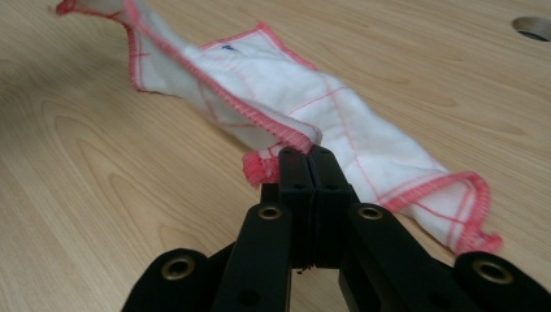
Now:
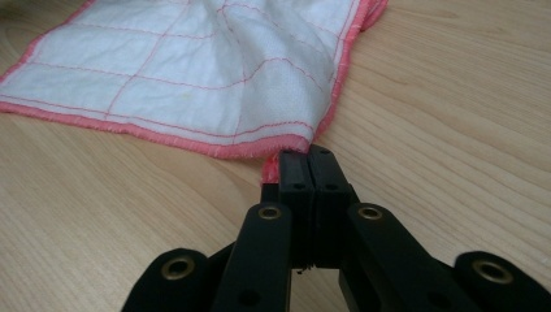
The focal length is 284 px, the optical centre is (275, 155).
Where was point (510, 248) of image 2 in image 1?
out of view
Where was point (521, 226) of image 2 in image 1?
out of view
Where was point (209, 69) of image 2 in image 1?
hidden
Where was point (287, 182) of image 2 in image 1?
on the gripper
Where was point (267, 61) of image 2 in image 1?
hidden
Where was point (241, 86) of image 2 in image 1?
hidden
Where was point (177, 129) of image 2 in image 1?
hidden
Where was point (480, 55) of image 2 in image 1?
out of view
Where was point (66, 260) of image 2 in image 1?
out of view
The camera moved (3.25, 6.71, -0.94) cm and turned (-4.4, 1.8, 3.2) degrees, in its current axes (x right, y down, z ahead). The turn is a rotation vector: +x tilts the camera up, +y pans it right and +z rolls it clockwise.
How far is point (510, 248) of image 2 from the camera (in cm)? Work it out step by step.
Same point in image 1: out of view, so can't triangulate
Depth by eye: about 12.9 cm
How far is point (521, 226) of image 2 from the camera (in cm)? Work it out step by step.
Same point in image 1: out of view, so can't triangulate
Depth by eye: about 13.5 cm
